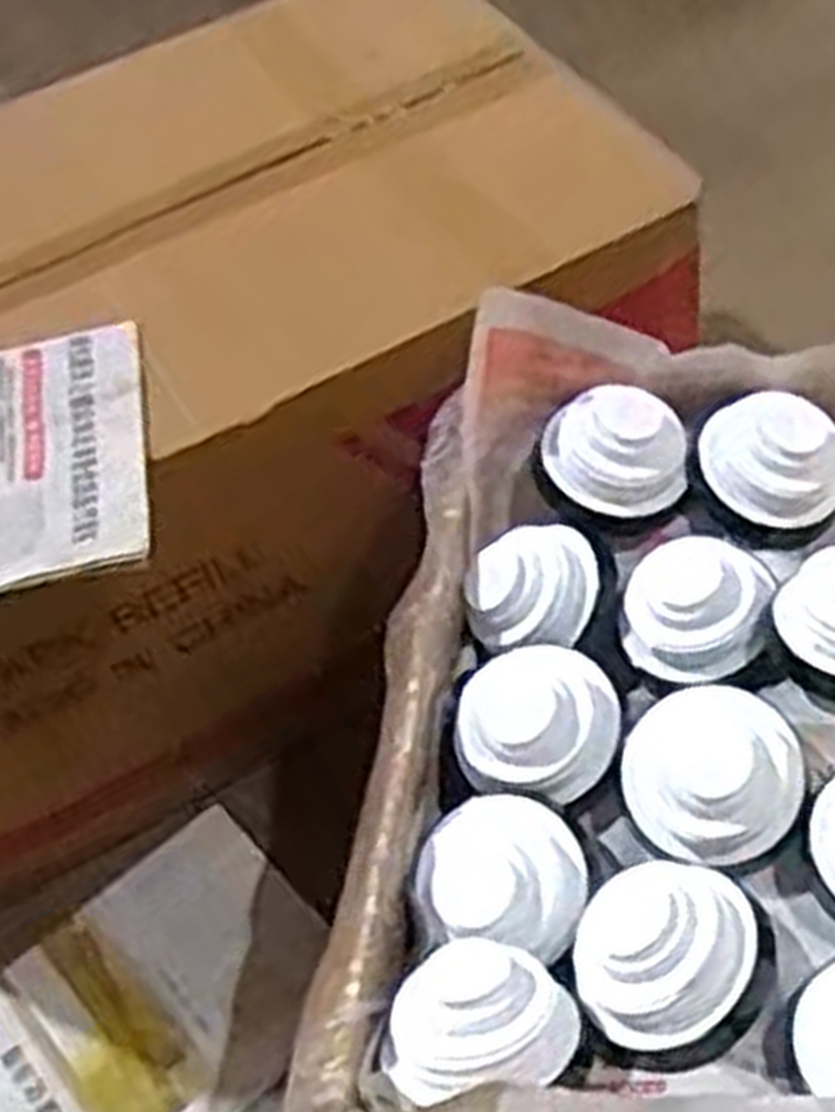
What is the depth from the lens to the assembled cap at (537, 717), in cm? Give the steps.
Edges: (453, 727), (622, 727)
Real size across the line of sight ≈ 8.0 cm
Size in the image = 622 - 453 = 169 px
Focal length ≈ 1390 px
Distance = focal length * real size / size in the image = 1390 * 8.0 / 169 = 65.8 cm
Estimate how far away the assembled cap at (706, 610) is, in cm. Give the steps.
Edges: (620, 611), (768, 611)
Real size across the line of sight ≈ 7.5 cm
Size in the image = 768 - 620 = 148 px
Distance = focal length * real size / size in the image = 1390 * 7.5 / 148 = 70.4 cm
